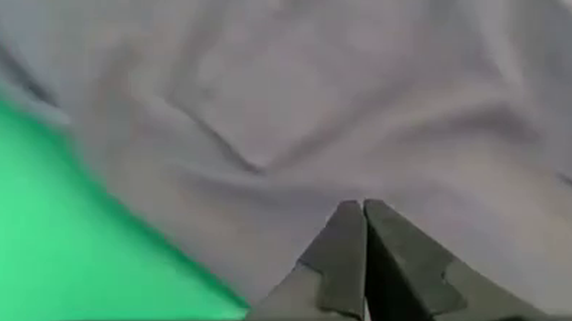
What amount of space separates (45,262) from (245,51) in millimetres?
112

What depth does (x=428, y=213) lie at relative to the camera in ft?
0.652

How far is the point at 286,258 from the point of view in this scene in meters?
0.189

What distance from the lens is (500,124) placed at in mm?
212

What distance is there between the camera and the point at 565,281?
21.6 cm

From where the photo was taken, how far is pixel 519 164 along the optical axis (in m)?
0.224

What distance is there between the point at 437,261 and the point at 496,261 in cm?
15.0

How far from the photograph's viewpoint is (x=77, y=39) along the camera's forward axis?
0.571 ft

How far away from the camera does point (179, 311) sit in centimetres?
18.3

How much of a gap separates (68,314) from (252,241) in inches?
2.82

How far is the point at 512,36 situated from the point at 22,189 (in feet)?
0.724

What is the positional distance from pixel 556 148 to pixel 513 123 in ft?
0.123

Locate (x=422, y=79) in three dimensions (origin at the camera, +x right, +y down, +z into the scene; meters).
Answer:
(0.060, -0.035, 0.200)

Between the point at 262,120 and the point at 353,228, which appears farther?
the point at 262,120

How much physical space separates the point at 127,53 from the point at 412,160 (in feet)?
0.407

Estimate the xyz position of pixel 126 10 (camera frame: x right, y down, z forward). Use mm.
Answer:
(-61, -58, 182)

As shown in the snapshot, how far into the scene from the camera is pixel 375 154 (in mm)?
197

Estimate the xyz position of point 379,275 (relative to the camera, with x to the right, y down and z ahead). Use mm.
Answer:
(17, 21, 83)

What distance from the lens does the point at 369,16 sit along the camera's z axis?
199 millimetres

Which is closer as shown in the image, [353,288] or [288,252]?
[353,288]

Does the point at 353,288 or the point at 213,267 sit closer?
the point at 353,288
